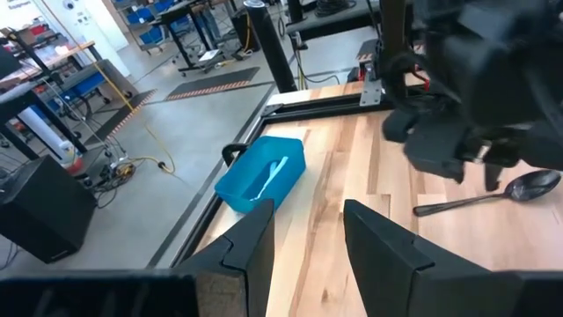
Is 900 millimeters more than the distance from the fingertips to the handle at (428, 210)? True or false? Answer: true
